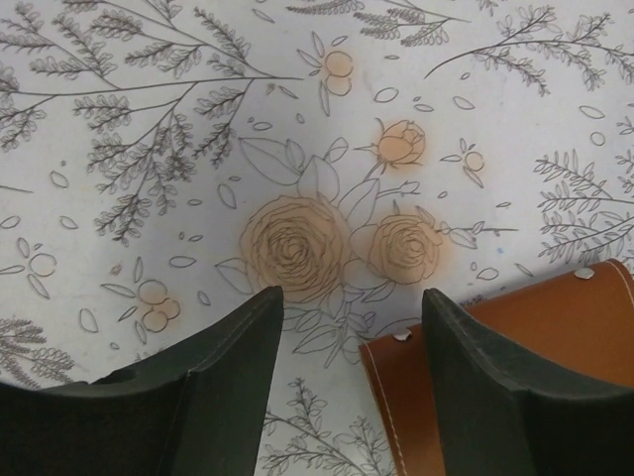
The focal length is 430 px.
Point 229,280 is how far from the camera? 15.5 cm
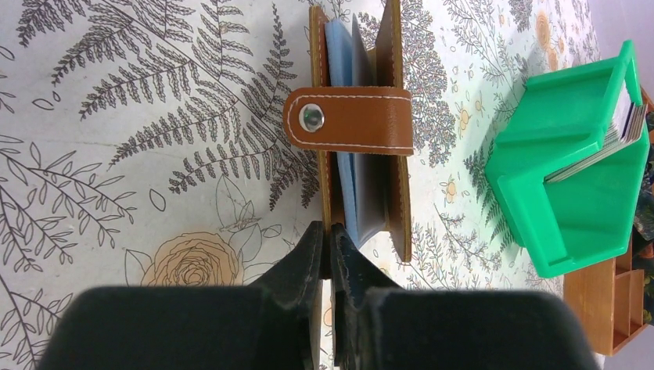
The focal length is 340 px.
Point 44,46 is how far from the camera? 10.9 cm
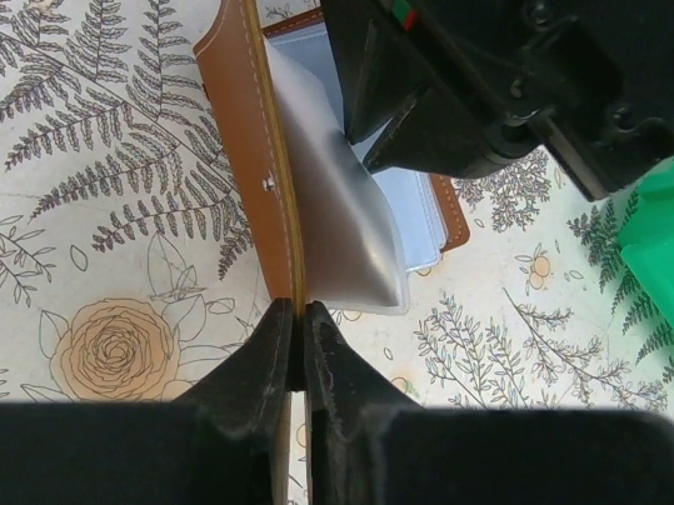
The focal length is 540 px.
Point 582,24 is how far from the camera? 8.5 cm
